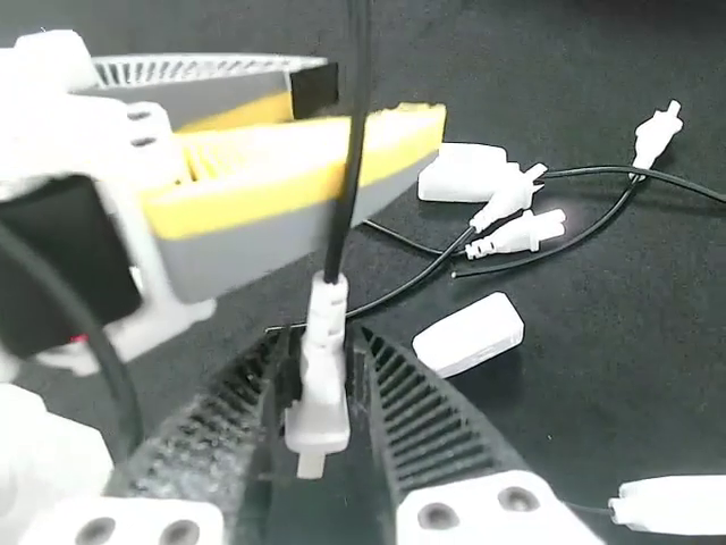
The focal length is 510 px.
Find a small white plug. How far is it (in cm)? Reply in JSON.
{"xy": [653, 135], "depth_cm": 29.8}
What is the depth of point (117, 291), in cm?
9.6
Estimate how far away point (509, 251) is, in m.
0.281
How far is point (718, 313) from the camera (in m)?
0.259
